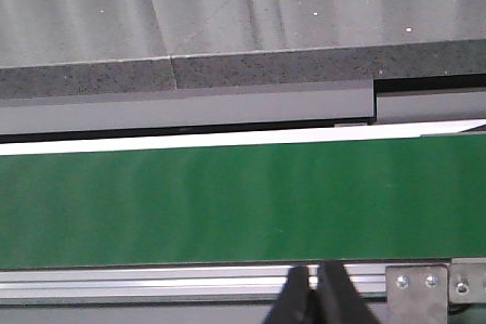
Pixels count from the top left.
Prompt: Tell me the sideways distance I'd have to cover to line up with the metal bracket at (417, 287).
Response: right: 2.2 inches

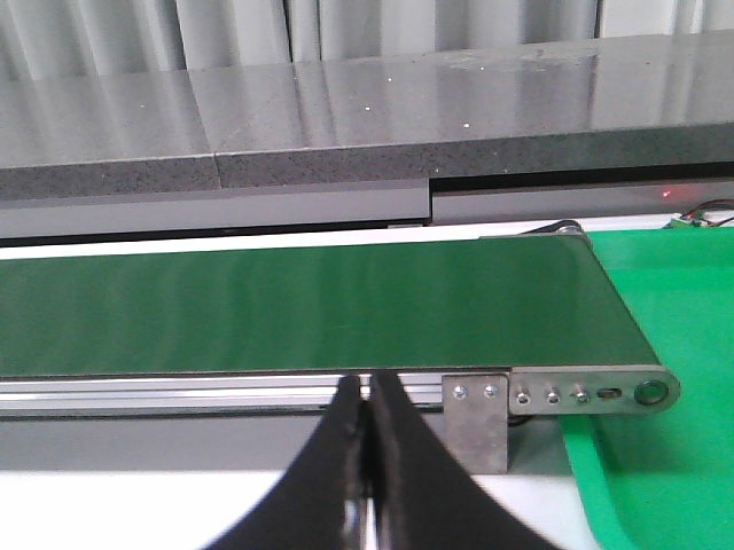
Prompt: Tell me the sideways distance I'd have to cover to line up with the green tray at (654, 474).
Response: right: 6.0 inches

